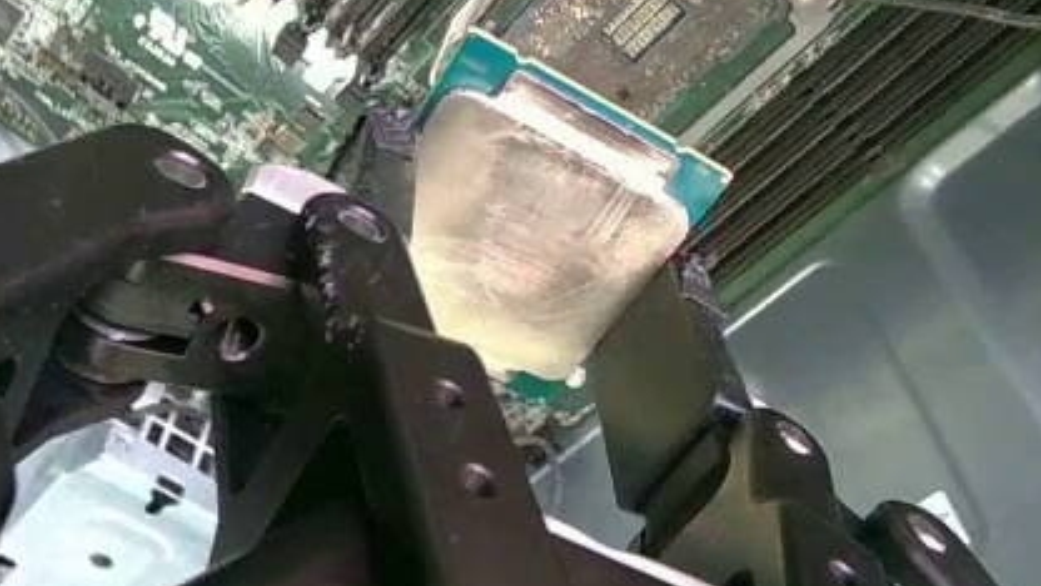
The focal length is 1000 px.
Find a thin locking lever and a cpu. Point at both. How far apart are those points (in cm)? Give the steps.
Thin locking lever: at (964, 8), depth ≈ 25.8 cm
Cpu: at (541, 244), depth ≈ 14.7 cm
Difference in the image plane ≈ 13.8 cm
Depth difference = 25.8 − 14.7 = 11.1 cm
Distance = √(difference in the image plane² + depth difference²) = √(13.8² + 11.1²) = 17.7 cm
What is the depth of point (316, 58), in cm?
25.7
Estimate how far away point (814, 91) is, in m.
0.272
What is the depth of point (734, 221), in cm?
29.7
